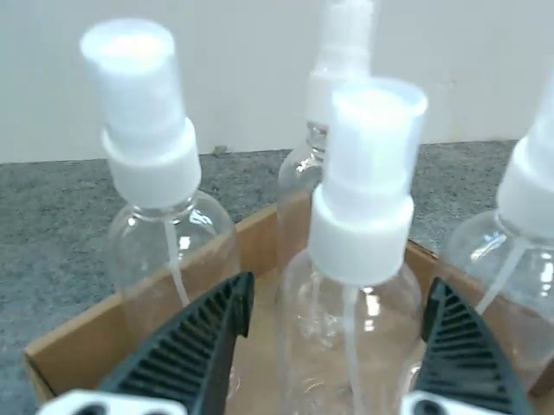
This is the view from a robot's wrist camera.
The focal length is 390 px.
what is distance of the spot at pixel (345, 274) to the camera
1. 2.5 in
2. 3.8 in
2. 3.8 in
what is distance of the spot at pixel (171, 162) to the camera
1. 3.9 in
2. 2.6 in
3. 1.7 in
1. 3.9 in
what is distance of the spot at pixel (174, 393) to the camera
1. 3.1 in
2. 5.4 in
1. 3.1 in
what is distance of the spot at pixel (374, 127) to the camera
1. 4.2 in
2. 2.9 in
2. 2.9 in
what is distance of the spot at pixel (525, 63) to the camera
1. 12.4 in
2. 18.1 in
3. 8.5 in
1. 12.4 in
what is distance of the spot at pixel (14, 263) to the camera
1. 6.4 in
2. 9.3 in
2. 9.3 in
